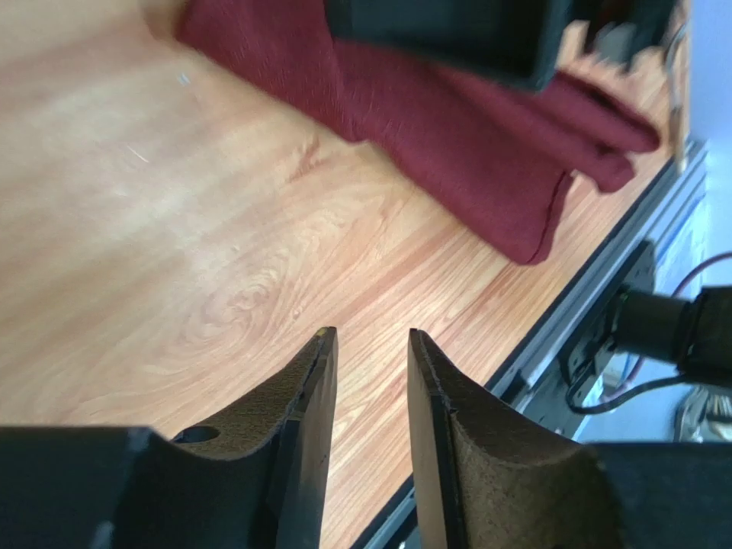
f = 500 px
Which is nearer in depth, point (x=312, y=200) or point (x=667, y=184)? point (x=312, y=200)
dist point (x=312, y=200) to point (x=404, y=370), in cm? 11.8 cm
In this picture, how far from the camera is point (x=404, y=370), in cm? 28.4 cm
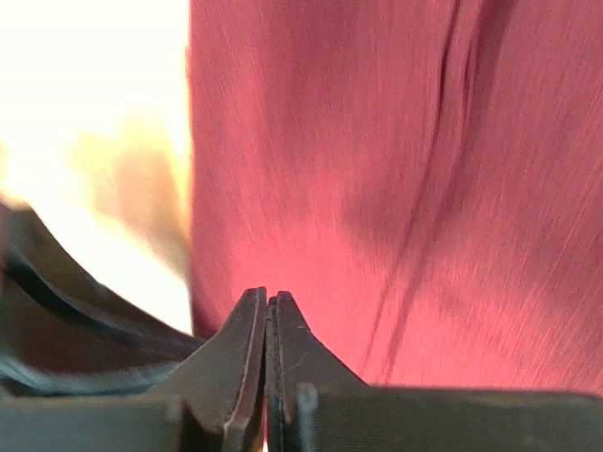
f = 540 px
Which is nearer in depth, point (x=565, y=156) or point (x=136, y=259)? point (x=565, y=156)
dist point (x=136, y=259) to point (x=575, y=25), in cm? 18.6 cm
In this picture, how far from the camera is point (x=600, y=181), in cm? 14.1 cm
